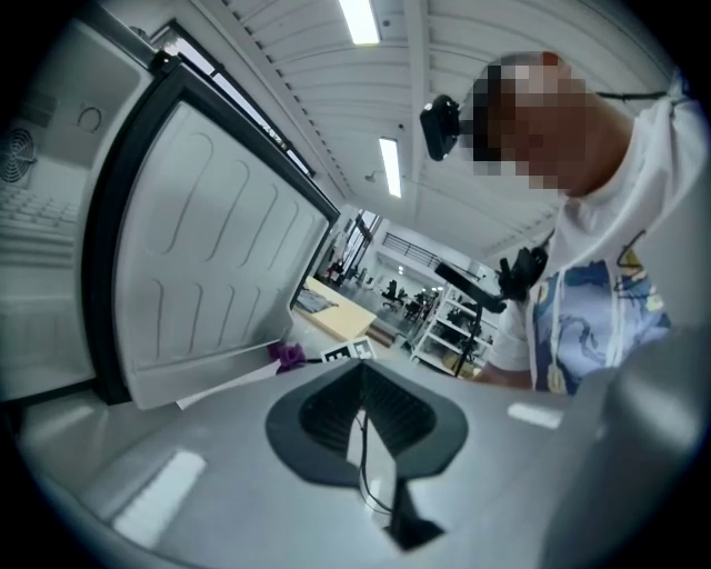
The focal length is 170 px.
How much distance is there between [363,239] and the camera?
13.389ft

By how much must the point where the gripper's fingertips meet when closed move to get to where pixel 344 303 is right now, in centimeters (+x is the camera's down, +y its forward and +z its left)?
(20.5, 147.7, 12.8)

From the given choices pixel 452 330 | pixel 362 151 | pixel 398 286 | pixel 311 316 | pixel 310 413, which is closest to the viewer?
pixel 310 413

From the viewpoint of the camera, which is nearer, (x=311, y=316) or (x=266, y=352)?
(x=266, y=352)

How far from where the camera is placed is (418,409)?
6.1 centimetres

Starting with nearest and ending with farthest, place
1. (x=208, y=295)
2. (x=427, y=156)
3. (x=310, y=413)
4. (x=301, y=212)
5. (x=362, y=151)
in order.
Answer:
1. (x=310, y=413)
2. (x=208, y=295)
3. (x=301, y=212)
4. (x=427, y=156)
5. (x=362, y=151)

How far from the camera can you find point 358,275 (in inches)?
166.95

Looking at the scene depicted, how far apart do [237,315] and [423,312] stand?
4.006 meters

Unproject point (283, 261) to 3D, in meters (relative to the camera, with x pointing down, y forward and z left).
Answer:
(-0.027, 0.278, 0.129)

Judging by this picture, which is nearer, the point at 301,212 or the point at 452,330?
the point at 301,212

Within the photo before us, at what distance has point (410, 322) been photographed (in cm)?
379.1

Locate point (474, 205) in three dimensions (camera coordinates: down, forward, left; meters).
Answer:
(-1.076, 2.084, -1.751)

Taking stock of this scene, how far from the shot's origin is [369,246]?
4099 millimetres

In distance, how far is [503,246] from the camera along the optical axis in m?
2.400

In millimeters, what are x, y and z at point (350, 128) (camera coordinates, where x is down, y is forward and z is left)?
(-2089, 1889, 98)

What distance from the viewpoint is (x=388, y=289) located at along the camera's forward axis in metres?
4.119

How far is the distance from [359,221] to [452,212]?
7.122 feet

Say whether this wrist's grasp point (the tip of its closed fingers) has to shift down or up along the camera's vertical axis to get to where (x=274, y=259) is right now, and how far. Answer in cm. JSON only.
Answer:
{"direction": "up", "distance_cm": 8.2}

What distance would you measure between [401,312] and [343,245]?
217.1cm

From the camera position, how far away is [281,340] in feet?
1.200

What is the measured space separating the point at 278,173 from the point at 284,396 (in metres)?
0.248

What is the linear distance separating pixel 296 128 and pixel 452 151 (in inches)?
89.75

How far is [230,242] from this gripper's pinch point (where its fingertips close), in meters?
0.212

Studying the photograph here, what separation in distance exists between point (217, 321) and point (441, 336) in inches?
141.93

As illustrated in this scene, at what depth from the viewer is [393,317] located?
3.896 meters

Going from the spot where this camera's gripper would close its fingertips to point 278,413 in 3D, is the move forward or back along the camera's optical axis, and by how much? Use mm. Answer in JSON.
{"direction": "back", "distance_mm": 60}
